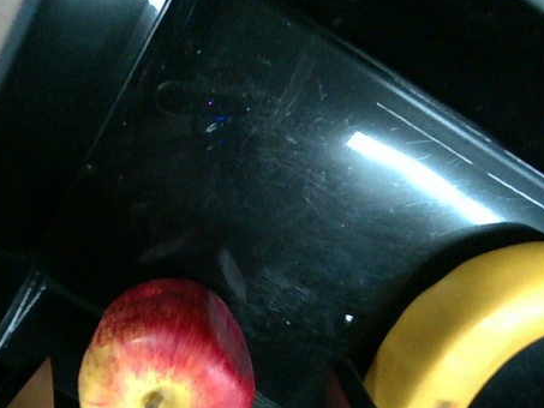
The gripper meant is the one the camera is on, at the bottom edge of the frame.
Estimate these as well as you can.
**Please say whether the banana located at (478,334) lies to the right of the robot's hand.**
yes

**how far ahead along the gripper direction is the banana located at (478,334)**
Roughly 1.1 inches.

